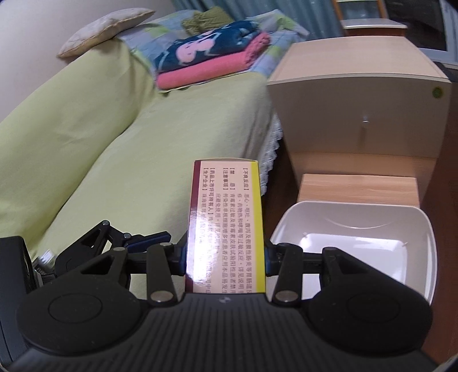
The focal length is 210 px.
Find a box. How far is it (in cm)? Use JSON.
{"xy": [226, 226], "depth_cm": 10.5}
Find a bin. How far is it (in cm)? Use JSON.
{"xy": [358, 212], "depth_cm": 32.3}
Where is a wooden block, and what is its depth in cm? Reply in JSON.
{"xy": [358, 189], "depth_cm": 43.6}
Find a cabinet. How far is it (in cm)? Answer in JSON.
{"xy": [358, 86], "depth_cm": 30.1}
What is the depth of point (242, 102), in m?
0.60
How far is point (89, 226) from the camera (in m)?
0.44
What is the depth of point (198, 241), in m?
0.10
